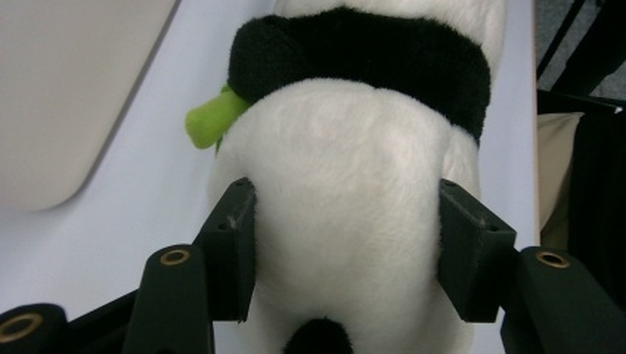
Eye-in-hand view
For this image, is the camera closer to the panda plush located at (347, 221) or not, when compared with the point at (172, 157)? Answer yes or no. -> Yes.
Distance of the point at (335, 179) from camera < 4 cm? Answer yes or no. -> No.
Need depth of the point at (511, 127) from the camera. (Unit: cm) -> 23.0 cm.
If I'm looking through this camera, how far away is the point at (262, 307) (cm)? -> 9.3 cm.
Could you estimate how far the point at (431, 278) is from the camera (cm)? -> 8.6 cm.
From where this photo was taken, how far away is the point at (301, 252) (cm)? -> 8.4 cm.
